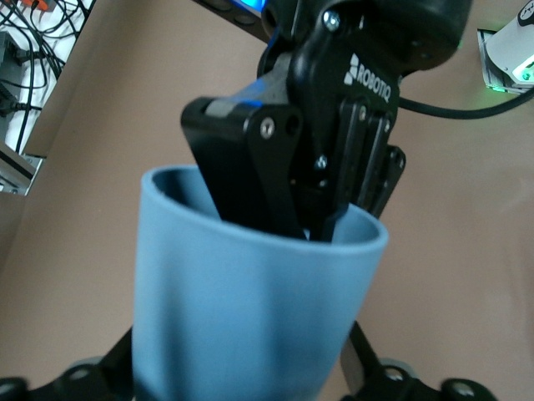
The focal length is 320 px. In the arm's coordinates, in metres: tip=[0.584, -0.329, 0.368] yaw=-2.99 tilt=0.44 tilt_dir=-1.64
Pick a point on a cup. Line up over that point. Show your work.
Cup: pixel (250, 301)
Going straight down, the gripper lands at: (249, 326)
Error right in the picture ≈ -0.003 m
Error up in the picture ≈ 0.008 m
Picture right, in the arm's axes = (cos(yaw), sin(yaw)) = (cos(-2.99), sin(-2.99)) = (-0.989, -0.151)
Picture up, in the arm's axes = (-sin(yaw), cos(yaw)) = (0.151, -0.989)
Move = error right × picture right + error up × picture up = -0.003 × (-0.989, -0.151) + 0.008 × (0.151, -0.989) = (0.004, -0.007) m
Target = tip + move = (0.584, -0.329) + (0.004, -0.007) = (0.588, -0.336) m
Distance to move = √(0.004² + (-0.007)²) = 0.008 m
Lined up before moving (within 0.02 m)? 0.008 < 0.02, so yes
